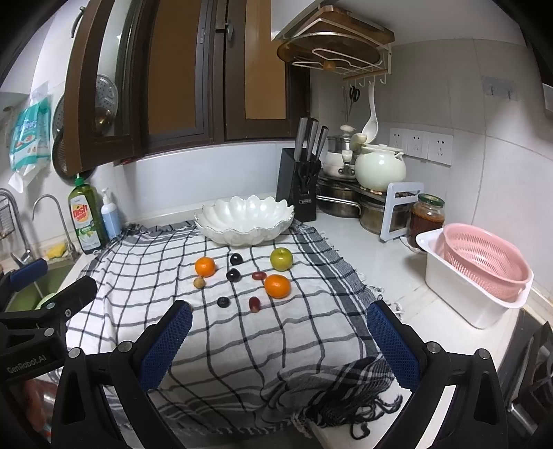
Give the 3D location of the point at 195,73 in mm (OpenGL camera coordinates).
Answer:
(-333, 655, -610)

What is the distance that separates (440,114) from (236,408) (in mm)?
856

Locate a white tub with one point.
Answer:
(461, 296)

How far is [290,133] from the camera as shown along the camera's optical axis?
79.4 centimetres

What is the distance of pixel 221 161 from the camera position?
682 mm

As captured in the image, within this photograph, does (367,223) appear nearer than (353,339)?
No

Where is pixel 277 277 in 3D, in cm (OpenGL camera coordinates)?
(-0.3, -7.0, -36.9)

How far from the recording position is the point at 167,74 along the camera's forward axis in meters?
0.569

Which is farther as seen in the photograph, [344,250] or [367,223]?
[367,223]

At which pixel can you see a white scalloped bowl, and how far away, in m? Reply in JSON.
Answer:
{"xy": [244, 219], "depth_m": 0.680}

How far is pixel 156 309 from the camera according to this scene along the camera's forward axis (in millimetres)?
329

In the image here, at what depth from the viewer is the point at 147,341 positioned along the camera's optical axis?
6.9cm

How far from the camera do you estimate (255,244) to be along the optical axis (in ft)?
1.728

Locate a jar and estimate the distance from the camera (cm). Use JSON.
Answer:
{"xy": [425, 218], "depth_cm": 45.7}

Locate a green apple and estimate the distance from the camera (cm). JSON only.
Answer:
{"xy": [281, 258], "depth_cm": 42.7}

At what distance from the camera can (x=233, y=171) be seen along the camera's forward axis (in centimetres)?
71.4

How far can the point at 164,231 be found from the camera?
24.90 inches

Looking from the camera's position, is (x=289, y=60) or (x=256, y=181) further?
(x=256, y=181)

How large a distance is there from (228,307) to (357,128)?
69.6cm

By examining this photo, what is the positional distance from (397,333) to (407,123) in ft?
2.376

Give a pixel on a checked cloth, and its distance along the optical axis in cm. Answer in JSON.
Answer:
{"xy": [241, 338], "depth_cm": 28.7}

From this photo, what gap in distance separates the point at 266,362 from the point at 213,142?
736 mm
